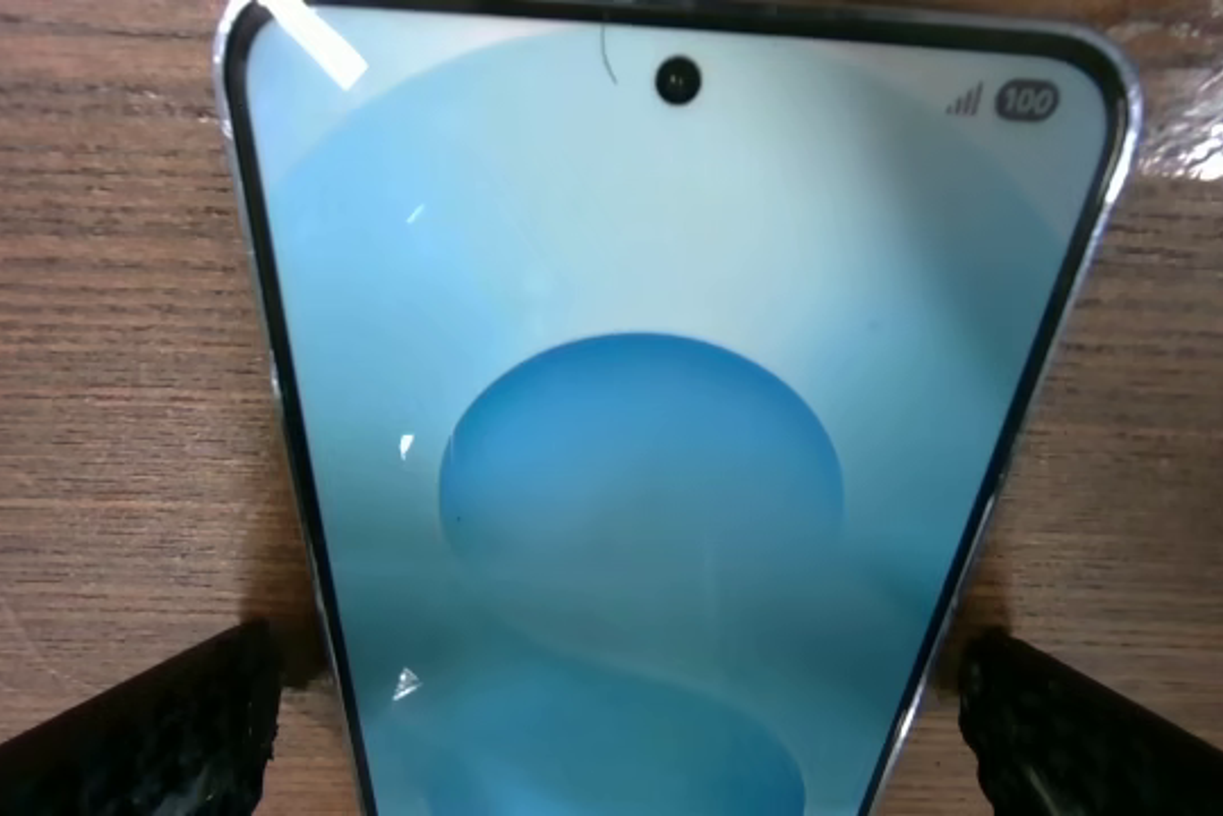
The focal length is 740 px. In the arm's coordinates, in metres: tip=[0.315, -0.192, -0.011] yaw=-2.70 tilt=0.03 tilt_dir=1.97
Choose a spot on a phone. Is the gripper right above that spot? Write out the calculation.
Phone: pixel (673, 245)
Where the gripper would land: (626, 670)
Gap right in the picture ≈ 0.004 m
Gap up in the picture ≈ 0.057 m
Picture right, in the arm's axes = (cos(yaw), sin(yaw)) = (cos(-2.70), sin(-2.70)) = (-0.904, -0.427)
Picture up, in the arm's axes = (-sin(yaw), cos(yaw)) = (0.427, -0.904)
Move = gap right × picture right + gap up × picture up = 0.004 × (-0.904, -0.427) + 0.057 × (0.427, -0.904) = (0.021, -0.053) m
New position = tip + move = (0.315, -0.192) + (0.021, -0.053) = (0.336, -0.245) m
Length of the move = √(0.021² + (-0.053)²) = 0.057 m
Lined up (within 0.02 m)? 0.057 ≥ 0.02, so no
